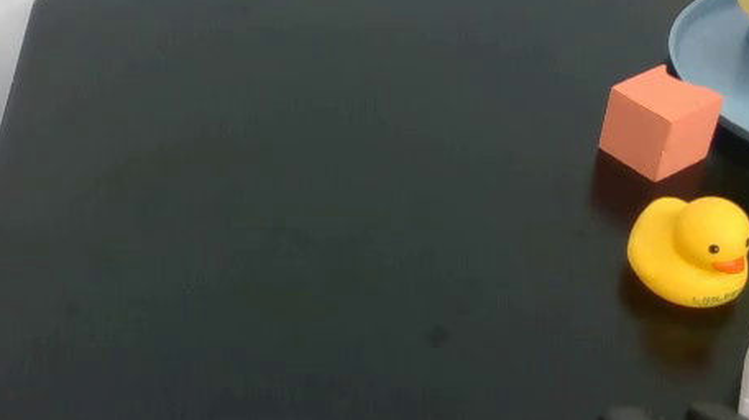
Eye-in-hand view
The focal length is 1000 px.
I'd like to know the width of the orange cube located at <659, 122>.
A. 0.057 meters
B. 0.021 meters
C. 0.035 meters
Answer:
A
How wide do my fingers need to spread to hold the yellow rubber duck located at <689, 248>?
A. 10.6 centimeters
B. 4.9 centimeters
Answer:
B
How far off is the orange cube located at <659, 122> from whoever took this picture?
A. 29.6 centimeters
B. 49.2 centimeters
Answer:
B
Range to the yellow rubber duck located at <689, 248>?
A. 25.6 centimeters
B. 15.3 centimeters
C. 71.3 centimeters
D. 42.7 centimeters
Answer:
D
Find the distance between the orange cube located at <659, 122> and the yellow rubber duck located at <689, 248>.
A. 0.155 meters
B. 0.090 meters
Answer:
B
